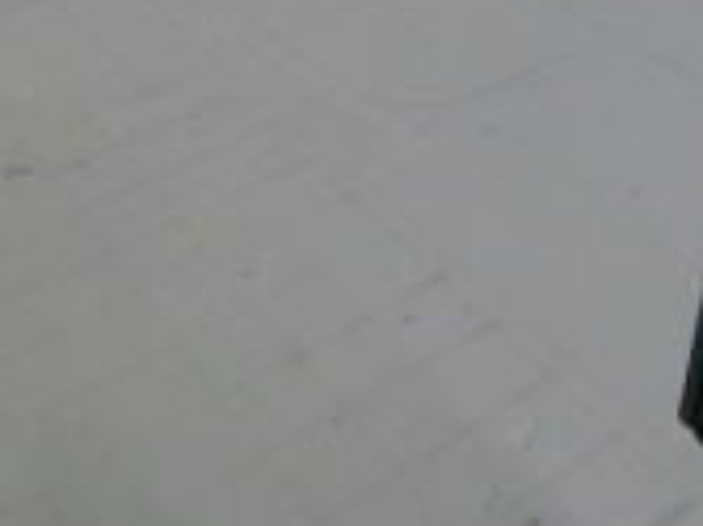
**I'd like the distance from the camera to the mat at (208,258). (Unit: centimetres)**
Around 25.3 centimetres.

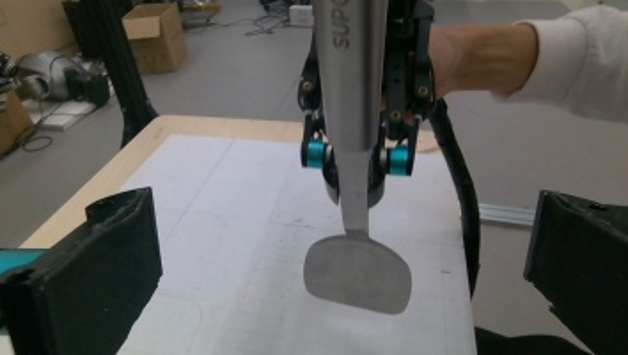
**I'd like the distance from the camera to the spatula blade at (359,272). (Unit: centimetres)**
Around 31.1 centimetres.

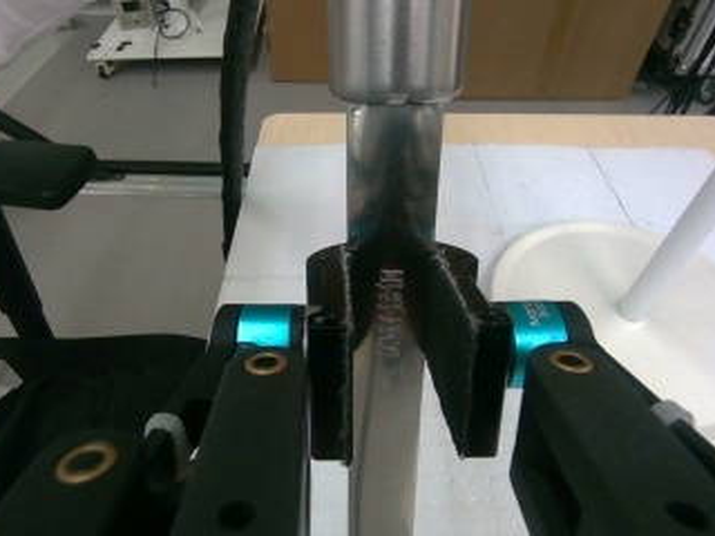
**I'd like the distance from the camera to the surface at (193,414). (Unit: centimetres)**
Around 6.9 centimetres.

